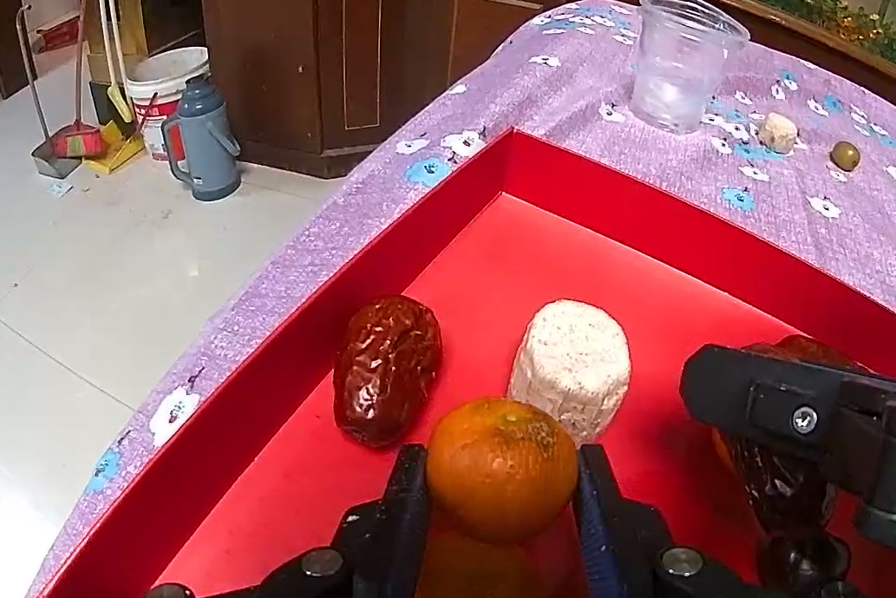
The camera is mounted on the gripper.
Input: Seen from the wrist camera, is moving the wrinkled date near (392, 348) toward the plastic cup a move to the right or to the left?
Output: Right
Input: With the camera as the reference point, is the red tray near (257, 481) farther or closer than the plastic cup?
Output: Closer
Input: Vertically in the frame, which direction is the red tray near (257, 481) from the white chunk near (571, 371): down or up?
Output: Down
